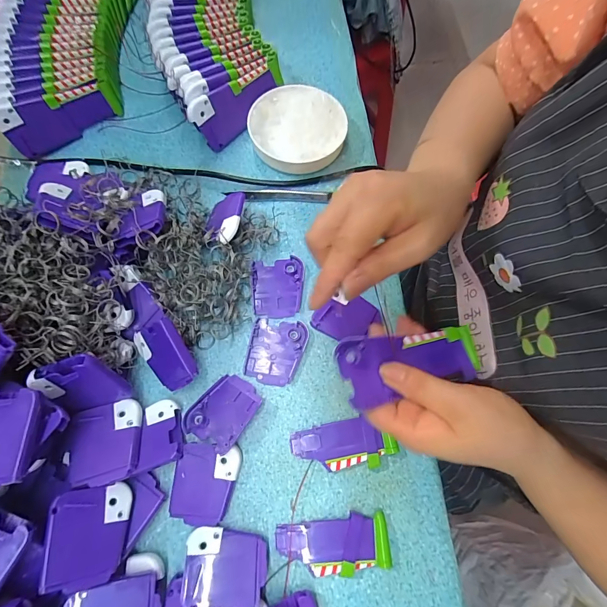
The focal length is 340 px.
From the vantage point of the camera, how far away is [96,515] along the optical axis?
0.247 meters

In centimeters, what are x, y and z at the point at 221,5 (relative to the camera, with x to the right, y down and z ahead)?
(-9.7, -35.2, 39.8)

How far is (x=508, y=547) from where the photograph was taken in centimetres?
61.0

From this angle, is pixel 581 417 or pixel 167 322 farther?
pixel 167 322

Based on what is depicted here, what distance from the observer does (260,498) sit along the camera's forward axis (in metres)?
0.287

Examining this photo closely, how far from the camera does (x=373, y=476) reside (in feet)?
0.955

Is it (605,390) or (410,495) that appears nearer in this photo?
(605,390)

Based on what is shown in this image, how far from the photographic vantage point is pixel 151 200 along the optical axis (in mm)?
320

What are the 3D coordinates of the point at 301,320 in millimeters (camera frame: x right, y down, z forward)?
(-2, 17, 332)

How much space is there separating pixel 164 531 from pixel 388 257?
0.926ft

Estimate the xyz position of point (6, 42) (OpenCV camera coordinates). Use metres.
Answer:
(-0.320, -0.281, 0.363)

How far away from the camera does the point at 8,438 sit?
21.3 cm

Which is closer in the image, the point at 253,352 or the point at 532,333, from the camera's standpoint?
the point at 532,333

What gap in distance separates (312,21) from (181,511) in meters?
0.589

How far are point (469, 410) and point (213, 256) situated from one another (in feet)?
0.823

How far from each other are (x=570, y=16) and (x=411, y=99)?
130.6 cm

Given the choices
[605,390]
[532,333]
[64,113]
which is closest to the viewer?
[605,390]

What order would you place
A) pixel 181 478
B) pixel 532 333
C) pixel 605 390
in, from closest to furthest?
pixel 605 390, pixel 532 333, pixel 181 478

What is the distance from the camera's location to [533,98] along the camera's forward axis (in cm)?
28.0

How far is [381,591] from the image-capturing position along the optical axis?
0.875 ft

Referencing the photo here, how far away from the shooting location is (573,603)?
579 mm

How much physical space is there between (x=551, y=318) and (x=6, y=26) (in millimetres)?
606

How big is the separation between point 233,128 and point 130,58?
160mm
